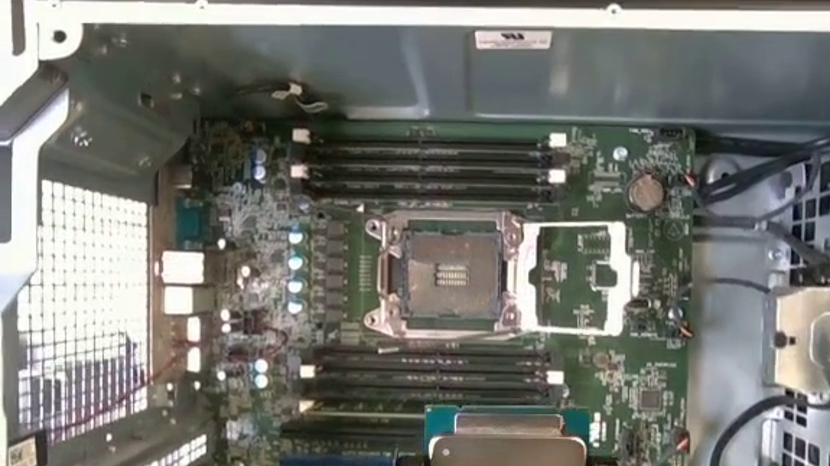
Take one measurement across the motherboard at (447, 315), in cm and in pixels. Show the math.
True size ≈ 27.7 cm
Edge pixels: (217, 315), (683, 315)
Size in pixels = 683 - 217 = 466 px
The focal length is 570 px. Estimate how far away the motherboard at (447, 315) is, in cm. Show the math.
Depth = focal length · true size / size in pixels = 570 · 27.7 / 466 = 33.9 cm
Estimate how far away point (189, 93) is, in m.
0.288
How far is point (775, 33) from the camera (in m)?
0.209
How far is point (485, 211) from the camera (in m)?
0.340
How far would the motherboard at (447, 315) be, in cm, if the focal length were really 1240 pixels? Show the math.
Depth = focal length · true size / size in pixels = 1240 · 27.7 / 466 = 73.7 cm
